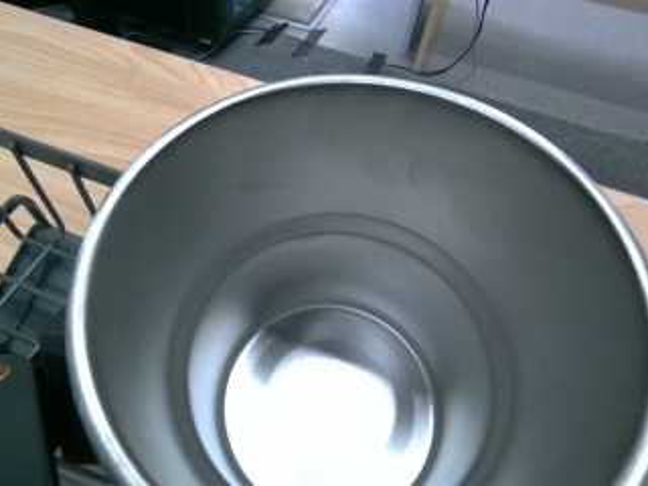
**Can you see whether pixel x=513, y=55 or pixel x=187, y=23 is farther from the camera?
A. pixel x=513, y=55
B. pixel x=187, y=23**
A.

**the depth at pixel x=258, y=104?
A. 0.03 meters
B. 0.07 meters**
B.

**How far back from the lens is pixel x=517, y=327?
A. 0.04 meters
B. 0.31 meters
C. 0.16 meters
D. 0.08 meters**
D.

